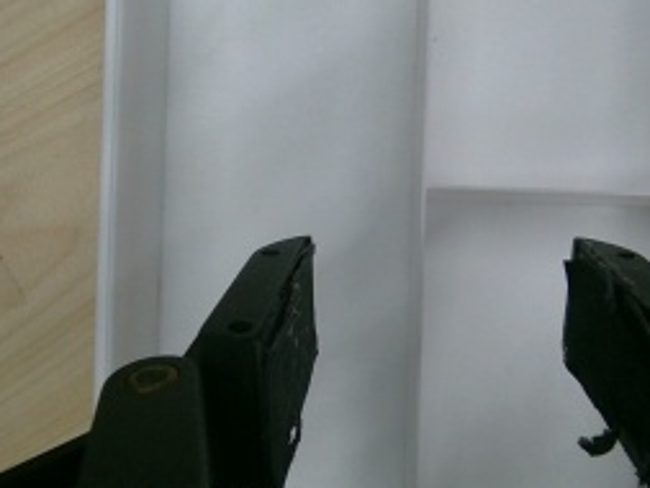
Who's farther from the camera here, the spot at pixel (21, 273) or the spot at pixel (571, 332)?
the spot at pixel (21, 273)
is the white divided tray seen at (545, 73) further away than 8 centimeters from cam
yes
distance camera the spot at pixel (520, 322)
I need it in centimeters. Round it.
16 centimeters
Let me know whether the spot at pixel (494, 52) is farther from the camera than 20 centimeters.
no
What is the distance between the camera and the spot at pixel (68, 260)? I need it in centimeters. Round it.
17 centimeters
Let me know the depth of the spot at pixel (70, 401). I need it in centimeters. Round it.
17 centimeters
Along the viewing direction, how far away is the spot at pixel (60, 134)? I need it in centimeters. Round it.
18 centimeters
